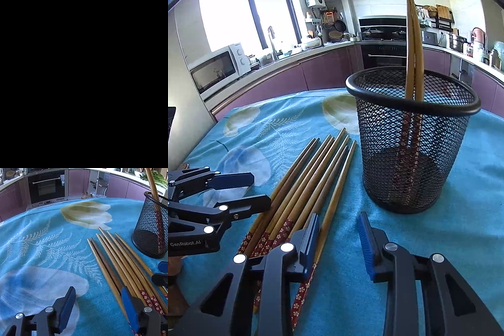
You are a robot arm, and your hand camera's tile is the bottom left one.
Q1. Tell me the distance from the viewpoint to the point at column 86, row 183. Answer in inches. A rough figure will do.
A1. 76

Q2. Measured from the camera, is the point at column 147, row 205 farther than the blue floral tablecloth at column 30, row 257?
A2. nope

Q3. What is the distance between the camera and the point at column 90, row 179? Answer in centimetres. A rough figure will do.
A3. 171

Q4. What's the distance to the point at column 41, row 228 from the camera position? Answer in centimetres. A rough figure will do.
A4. 20

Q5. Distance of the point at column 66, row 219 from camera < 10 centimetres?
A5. nope

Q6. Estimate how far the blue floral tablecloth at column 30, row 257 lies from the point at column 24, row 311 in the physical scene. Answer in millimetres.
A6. 85

